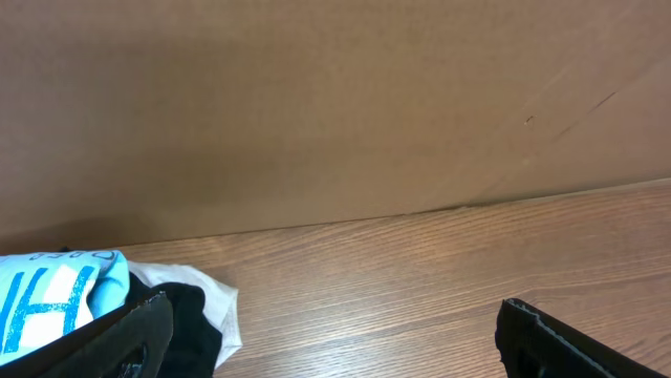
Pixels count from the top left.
what is distance between point (470,62) and point (432,63)
Report lengths in cm. Around 3.4 cm
Are the camera and point (432,63) separated by more than 40 cm? No
More than 20 cm between the camera and point (225,180)? Yes
What's the z-distance of point (275,251) from the camera (cm)? Around 48.5 cm
Which is closest to the camera between point (158,313) and point (293,226)? Point (158,313)
the depth at point (210,260) (cm)? Around 45.9 cm
Does point (470,62) lie beyond 16 cm of the camera? Yes
Please determine how far apart point (293,226) and point (210,260) are. Report lengths in cm. Around 12.2 cm
